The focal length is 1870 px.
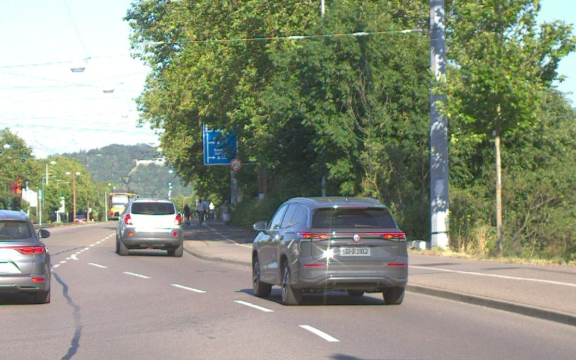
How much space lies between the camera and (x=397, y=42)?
5949 cm

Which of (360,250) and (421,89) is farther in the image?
(421,89)

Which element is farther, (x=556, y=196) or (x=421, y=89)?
(x=421, y=89)

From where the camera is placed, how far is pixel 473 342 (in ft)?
66.8

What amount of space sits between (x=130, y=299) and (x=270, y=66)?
37.1m

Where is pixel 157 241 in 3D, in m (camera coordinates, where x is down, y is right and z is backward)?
(1.75, -3.72, -53.47)

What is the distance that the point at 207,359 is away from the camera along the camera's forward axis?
18463 mm

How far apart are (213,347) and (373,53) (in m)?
39.1

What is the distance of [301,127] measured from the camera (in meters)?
67.4

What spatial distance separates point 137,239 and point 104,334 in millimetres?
31974

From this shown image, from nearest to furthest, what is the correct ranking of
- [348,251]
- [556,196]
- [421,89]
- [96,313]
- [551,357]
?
[551,357], [96,313], [348,251], [556,196], [421,89]

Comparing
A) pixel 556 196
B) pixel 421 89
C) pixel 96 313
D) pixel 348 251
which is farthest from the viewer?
pixel 421 89

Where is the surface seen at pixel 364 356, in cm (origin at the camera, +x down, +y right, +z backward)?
(176, 77, -1879)

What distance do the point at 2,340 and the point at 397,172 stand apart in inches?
1535

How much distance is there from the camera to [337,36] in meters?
59.2

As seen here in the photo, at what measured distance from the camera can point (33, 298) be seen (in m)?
29.6

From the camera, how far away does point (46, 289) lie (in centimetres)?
2715

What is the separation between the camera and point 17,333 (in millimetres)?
21983

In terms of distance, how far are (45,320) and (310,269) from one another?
14.9 ft

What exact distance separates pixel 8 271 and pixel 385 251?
5.47 meters

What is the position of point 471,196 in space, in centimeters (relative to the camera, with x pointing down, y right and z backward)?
(47, 523, -5362)

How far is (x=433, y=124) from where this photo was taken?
5833 centimetres

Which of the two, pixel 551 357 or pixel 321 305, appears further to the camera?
pixel 321 305
